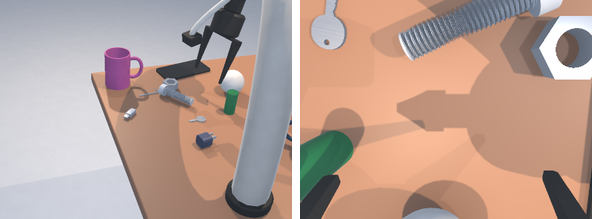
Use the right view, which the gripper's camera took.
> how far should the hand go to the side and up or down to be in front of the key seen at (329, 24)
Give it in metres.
left 0.082 / up 0.056
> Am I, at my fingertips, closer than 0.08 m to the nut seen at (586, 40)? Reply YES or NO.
NO
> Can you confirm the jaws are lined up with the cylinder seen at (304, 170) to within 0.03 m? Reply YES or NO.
NO
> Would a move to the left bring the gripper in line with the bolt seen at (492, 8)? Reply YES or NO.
NO
